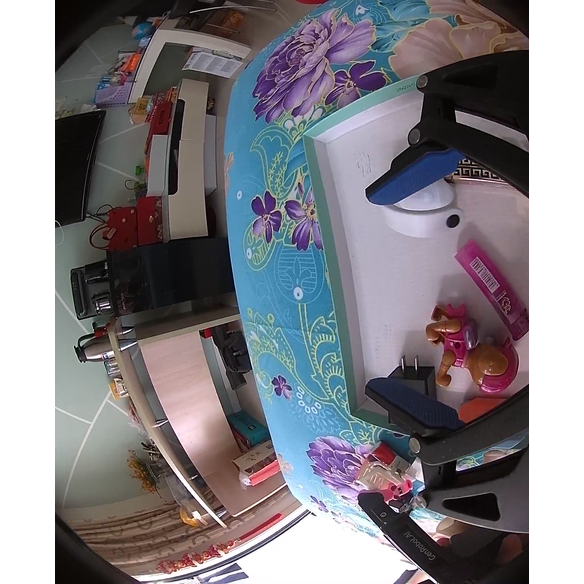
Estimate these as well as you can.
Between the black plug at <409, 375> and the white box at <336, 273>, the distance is 11.1 centimetres.
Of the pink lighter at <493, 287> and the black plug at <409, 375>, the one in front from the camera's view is the pink lighter.
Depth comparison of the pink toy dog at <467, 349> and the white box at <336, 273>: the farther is the white box.
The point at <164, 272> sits 97.4 centimetres from the camera.
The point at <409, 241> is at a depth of 16.4 centimetres.
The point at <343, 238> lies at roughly 20.3 centimetres from the camera.
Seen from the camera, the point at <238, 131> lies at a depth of 28.3 centimetres.
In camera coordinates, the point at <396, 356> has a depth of 19.2 centimetres.
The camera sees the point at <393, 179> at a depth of 8.1 centimetres.
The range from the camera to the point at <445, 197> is 11.0 centimetres.
